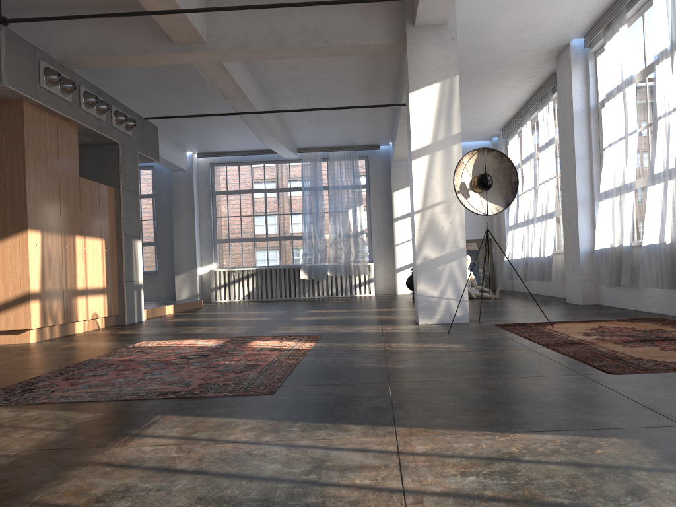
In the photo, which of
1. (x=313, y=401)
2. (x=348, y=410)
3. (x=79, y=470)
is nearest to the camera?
(x=79, y=470)

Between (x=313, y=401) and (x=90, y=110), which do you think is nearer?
(x=313, y=401)

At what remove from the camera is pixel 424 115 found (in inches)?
267

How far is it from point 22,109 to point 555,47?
291 inches

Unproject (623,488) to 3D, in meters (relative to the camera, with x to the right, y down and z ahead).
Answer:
(0.73, 0.63, 1.65)

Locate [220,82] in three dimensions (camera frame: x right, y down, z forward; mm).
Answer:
(-2085, -2685, 8527)

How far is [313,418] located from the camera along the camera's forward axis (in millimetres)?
2586

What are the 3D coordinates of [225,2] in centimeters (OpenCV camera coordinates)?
(-165, -317, 702)

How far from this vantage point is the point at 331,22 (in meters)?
6.99

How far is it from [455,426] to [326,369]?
1662 mm

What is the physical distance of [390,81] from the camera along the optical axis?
10299mm

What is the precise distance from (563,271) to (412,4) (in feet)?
19.3

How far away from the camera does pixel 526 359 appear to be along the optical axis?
3.96 meters

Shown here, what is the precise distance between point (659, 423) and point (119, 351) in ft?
14.7

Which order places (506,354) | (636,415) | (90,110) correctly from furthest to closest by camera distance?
(90,110)
(506,354)
(636,415)

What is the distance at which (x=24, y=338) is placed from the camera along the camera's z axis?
653 centimetres

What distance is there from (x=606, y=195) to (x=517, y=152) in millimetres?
5354

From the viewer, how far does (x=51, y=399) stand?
10.7 ft

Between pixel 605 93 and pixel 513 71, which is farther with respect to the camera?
pixel 513 71

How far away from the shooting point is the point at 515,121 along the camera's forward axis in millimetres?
12964

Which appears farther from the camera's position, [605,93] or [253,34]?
[605,93]

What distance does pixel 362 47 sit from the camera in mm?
7078

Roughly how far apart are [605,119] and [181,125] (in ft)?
28.1
